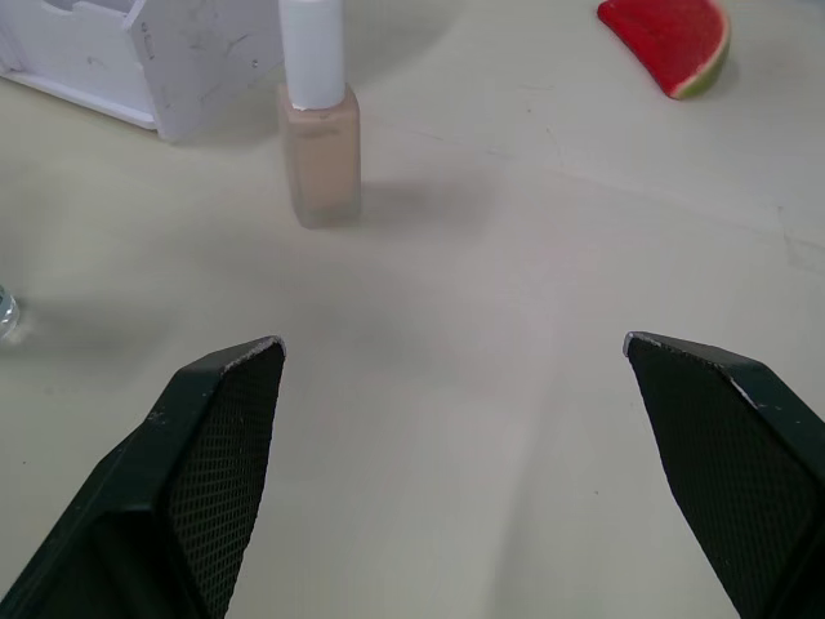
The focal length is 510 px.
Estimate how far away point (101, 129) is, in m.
0.29
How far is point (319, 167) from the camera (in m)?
0.23
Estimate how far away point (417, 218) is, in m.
0.26
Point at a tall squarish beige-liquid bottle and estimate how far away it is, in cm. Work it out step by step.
Location: (319, 116)
Edges: (278, 115), (358, 108)
Apparent size = √((358 - 278)² + (115 - 108)²) = 80 px
Physical size ≈ 3.4 cm
Depth = focal length · physical size / apparent size = 510 · 3.4 / 80 = 21.7 cm
